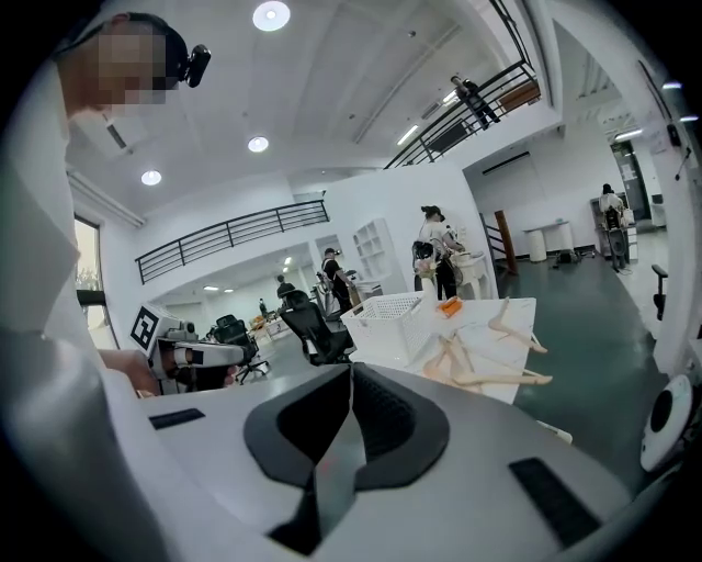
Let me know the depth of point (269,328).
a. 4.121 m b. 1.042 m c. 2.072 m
a
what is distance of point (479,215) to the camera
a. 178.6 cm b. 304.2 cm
a
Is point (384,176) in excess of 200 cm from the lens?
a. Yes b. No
a
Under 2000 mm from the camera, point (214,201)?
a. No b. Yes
a
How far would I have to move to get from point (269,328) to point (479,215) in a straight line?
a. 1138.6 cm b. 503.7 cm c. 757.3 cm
b
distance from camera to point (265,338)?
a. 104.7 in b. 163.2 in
b
